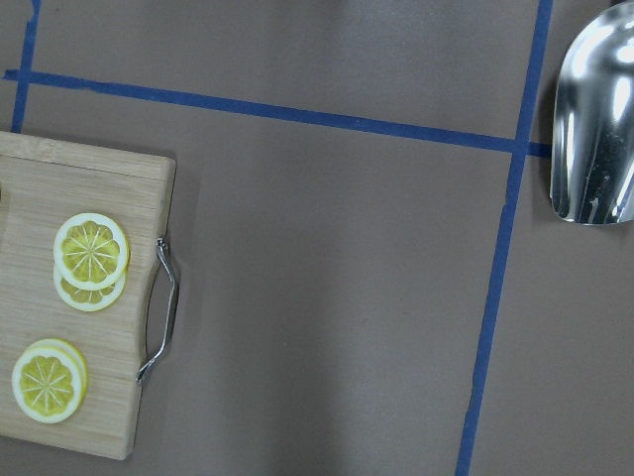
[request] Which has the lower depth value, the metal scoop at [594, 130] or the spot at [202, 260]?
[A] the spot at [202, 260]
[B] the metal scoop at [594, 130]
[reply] B
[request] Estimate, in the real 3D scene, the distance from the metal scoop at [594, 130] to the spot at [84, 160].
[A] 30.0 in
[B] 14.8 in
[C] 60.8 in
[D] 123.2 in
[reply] B
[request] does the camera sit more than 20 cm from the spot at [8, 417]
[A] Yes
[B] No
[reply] A
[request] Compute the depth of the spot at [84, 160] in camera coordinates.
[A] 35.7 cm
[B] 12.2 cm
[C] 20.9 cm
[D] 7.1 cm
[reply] A
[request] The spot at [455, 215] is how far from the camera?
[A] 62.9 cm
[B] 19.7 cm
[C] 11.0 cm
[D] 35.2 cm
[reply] D
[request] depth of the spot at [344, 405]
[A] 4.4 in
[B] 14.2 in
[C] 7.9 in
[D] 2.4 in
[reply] B
